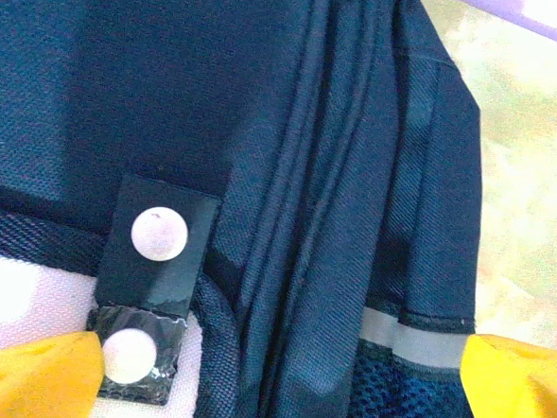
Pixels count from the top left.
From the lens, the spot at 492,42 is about 0.200 m away.
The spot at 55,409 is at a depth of 0.075 m.
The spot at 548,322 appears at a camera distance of 0.184 m.
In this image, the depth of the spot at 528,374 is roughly 0.069 m.
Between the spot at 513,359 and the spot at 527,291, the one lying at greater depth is the spot at 527,291.
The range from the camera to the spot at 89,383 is 0.087 m.
